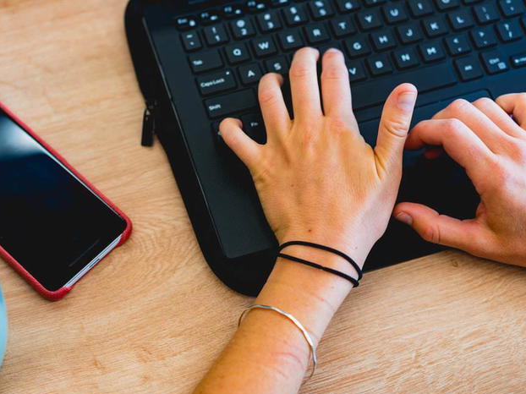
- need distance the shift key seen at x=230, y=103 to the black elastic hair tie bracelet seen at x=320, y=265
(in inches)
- 5.1 inches
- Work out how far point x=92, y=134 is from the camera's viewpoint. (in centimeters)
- 55.3 centimeters
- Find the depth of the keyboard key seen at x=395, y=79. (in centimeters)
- 54.7 centimeters
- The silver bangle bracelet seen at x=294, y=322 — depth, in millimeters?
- 492 millimeters
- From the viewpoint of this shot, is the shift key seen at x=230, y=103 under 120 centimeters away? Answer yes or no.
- yes
